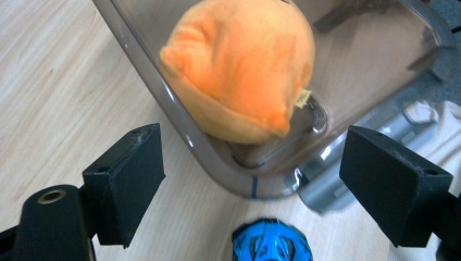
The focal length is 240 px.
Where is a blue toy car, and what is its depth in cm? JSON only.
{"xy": [272, 241], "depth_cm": 19.6}
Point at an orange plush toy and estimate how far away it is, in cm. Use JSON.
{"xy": [239, 70], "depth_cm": 17.1}
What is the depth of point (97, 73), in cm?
28.4
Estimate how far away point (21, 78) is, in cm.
28.5
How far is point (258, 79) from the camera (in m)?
0.172
